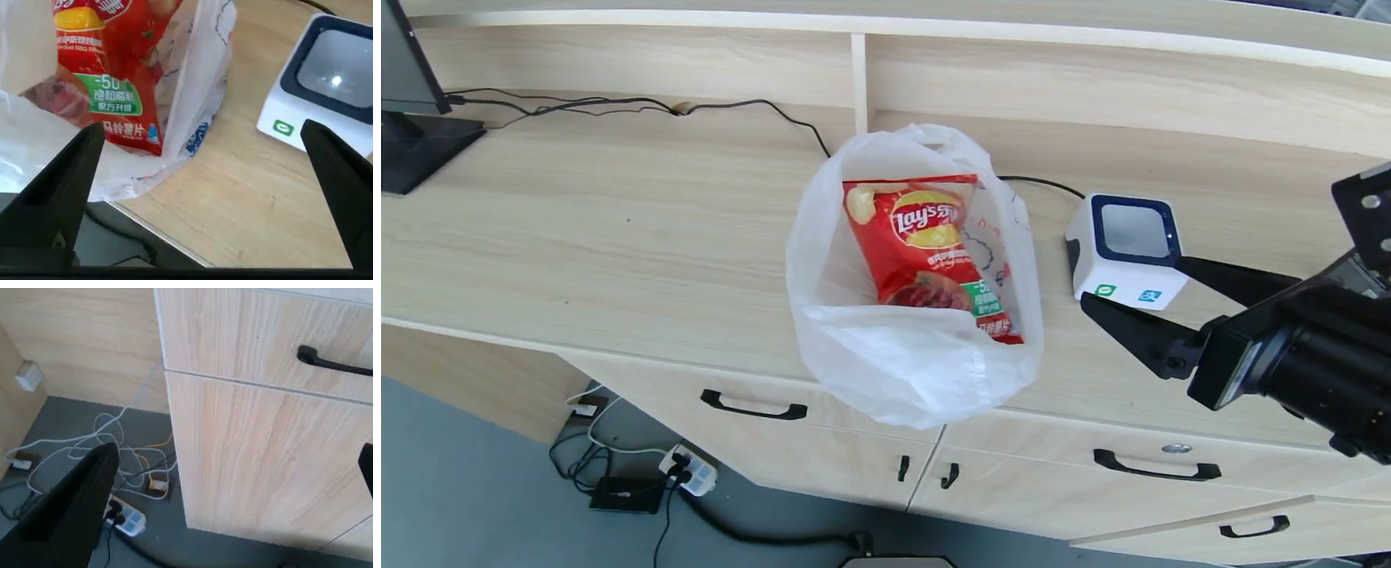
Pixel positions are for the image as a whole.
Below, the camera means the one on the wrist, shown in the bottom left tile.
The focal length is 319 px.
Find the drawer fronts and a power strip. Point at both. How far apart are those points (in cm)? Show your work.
Drawer fronts: at (296, 451), depth ≈ 52.1 cm
Power strip: at (125, 516), depth ≈ 101.8 cm
Gap across the image ≈ 46.8 cm
Depth gap = 101.8 - 52.1 = 49.7 cm
Distance = √(gap across the image² + depth gap²) = √(46.8² + 49.7²) = 68.3 cm
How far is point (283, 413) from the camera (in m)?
0.444
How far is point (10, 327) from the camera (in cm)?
95.5
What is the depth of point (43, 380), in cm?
115.1
